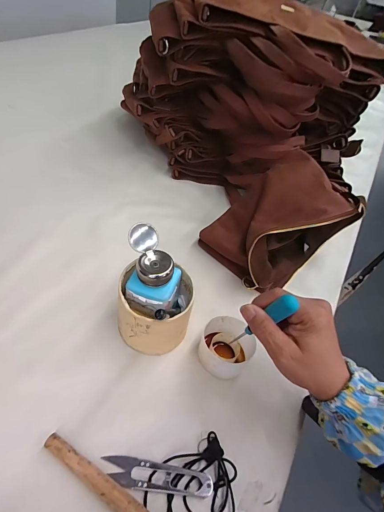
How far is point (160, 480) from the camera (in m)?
0.266
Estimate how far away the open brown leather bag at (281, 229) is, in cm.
46.2
